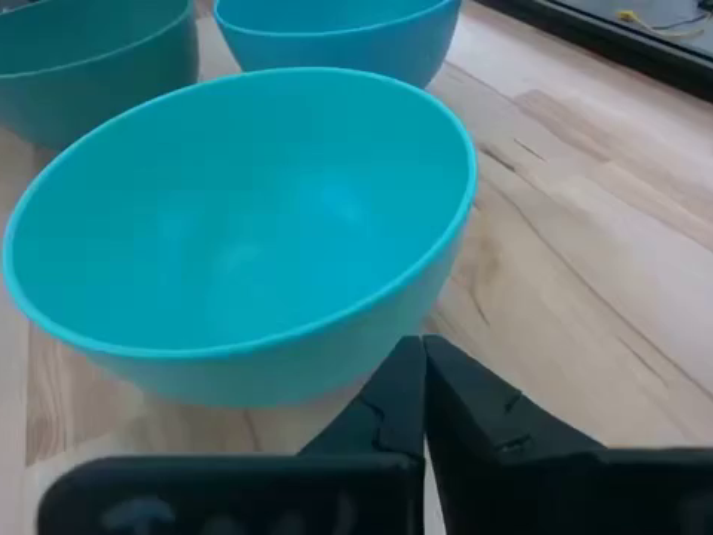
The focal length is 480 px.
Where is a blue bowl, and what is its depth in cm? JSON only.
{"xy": [233, 232], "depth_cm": 22.0}
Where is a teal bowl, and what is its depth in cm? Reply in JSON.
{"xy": [109, 67], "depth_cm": 25.3}
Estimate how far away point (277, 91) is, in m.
0.210
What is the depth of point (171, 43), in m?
0.275
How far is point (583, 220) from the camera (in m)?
0.239
